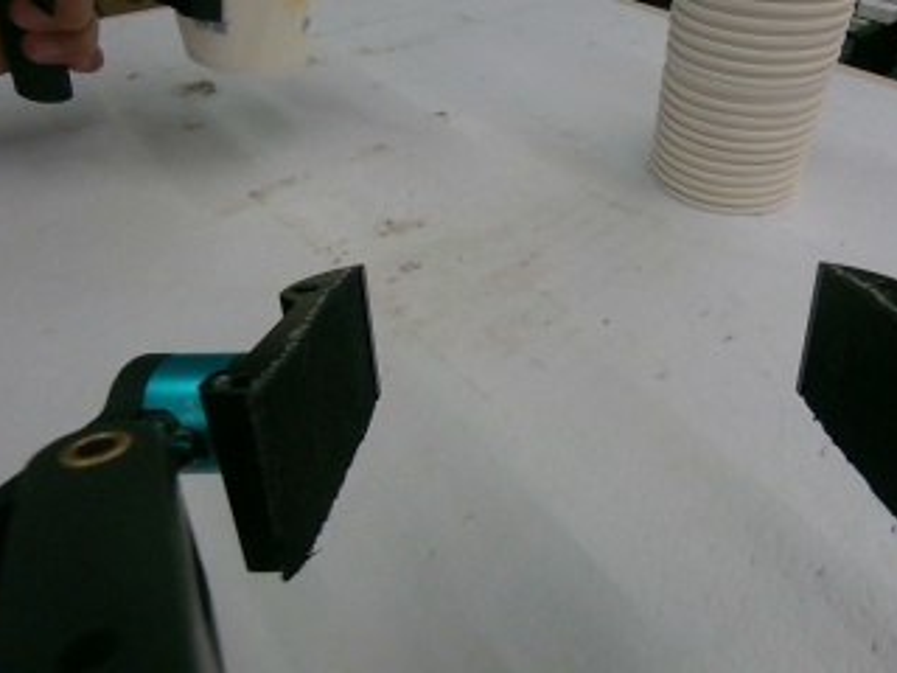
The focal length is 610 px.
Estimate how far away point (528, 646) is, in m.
0.144
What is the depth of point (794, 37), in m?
0.231
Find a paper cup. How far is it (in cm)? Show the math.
Position in the image: (253, 43)
Edge pixels: (183, 37), (306, 37)
Span in pixels = 306 - 183 = 123 px
True span: about 5.2 cm
Distance = focal length * true span / span in pixels = 610 * 5.2 / 123 = 25.8 cm
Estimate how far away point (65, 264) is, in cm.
24.5
